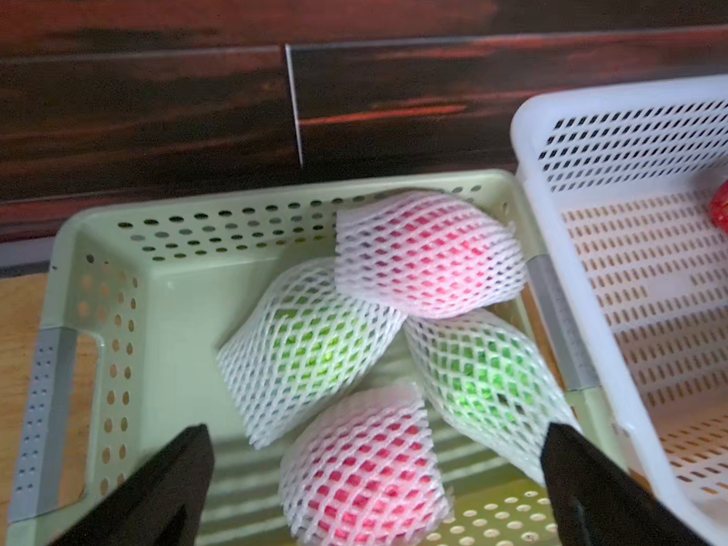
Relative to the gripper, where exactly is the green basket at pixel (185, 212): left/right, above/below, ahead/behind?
left 4.5 in, up 0.3 in, forward 5.5 in
